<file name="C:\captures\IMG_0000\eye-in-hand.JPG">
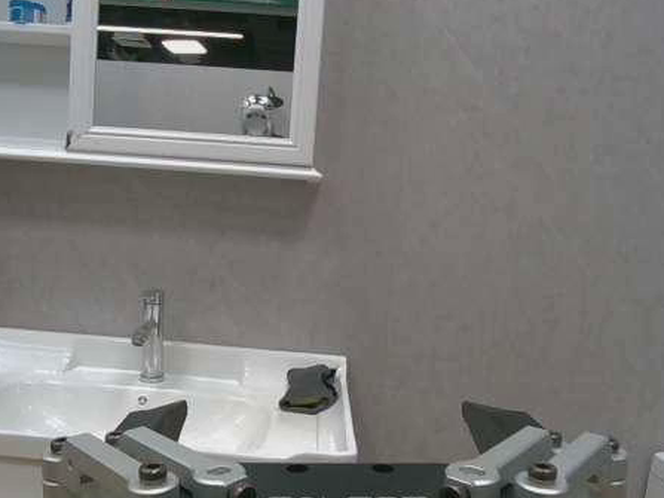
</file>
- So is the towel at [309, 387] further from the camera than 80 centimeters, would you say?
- yes
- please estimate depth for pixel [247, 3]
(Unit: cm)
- Pixel [247, 3] sits about 110.7 centimeters away.
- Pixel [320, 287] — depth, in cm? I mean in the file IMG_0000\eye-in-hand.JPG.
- 123.0 centimeters, roughly.
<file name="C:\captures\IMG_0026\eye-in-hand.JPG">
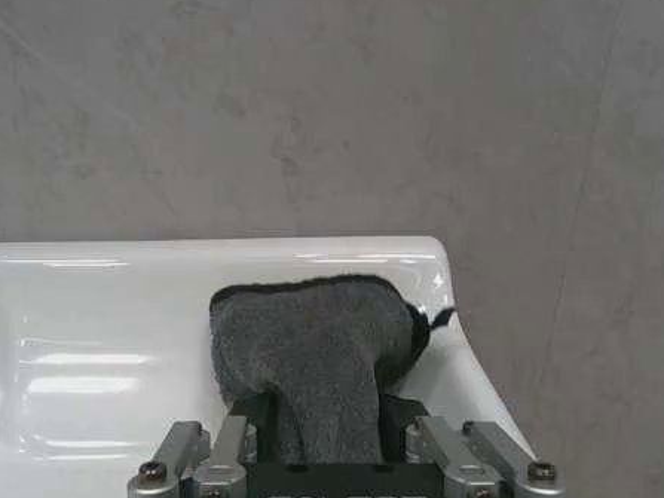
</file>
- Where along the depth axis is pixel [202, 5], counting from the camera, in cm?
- Approximately 26.0 centimeters.
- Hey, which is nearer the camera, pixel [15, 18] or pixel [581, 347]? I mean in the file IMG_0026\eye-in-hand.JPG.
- Pixel [15, 18] is the nearer one.
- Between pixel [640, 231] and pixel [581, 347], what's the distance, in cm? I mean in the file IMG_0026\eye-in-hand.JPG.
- Around 7.7 centimeters.
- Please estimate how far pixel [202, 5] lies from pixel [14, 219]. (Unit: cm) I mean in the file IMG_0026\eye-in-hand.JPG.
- I'd say 14.0 centimeters.
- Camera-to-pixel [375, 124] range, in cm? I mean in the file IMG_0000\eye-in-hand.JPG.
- Pixel [375, 124] sits about 120.5 centimeters away.
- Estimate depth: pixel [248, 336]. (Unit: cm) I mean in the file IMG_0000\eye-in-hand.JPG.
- 123.7 centimeters, roughly.
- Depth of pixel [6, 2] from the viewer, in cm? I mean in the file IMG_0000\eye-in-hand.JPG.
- About 117.6 centimeters.
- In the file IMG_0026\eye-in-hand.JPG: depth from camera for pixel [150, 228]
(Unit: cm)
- Around 29.3 centimeters.
